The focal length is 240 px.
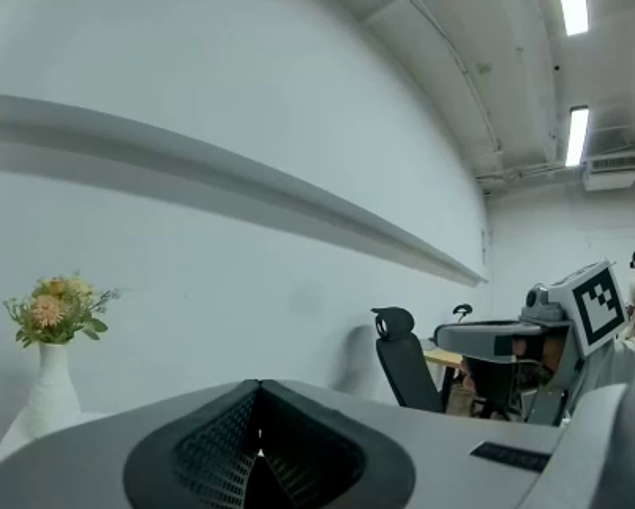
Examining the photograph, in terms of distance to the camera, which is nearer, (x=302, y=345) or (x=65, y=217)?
(x=65, y=217)

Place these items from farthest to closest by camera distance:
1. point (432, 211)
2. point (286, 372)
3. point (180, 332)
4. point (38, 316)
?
point (432, 211) → point (286, 372) → point (180, 332) → point (38, 316)

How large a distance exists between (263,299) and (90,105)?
81.0 centimetres

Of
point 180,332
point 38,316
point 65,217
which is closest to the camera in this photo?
point 38,316

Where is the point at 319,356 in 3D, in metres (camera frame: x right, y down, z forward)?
(0.025, 0.476, 1.082)

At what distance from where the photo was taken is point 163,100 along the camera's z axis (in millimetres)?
487

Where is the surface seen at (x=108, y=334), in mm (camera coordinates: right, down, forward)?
(-571, 226, 479)

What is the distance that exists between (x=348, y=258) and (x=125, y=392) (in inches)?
43.69

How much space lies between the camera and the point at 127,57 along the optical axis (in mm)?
408

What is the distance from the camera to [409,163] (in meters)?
1.613

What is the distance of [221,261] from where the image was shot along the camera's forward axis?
75.5cm

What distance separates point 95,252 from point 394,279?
1590 mm

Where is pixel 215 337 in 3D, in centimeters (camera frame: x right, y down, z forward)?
(-33.2, 28.2, 72.0)

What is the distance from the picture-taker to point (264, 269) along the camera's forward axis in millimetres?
879

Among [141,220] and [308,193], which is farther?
[308,193]

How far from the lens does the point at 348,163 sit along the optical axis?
3.475 ft

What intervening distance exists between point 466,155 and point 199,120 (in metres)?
3.851

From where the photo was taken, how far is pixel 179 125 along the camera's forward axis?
20.43 inches

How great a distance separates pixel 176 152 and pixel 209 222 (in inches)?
9.74

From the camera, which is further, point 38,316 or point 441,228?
point 441,228

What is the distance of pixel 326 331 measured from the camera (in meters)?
1.112

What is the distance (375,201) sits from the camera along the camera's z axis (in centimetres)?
120.2

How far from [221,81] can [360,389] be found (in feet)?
5.317
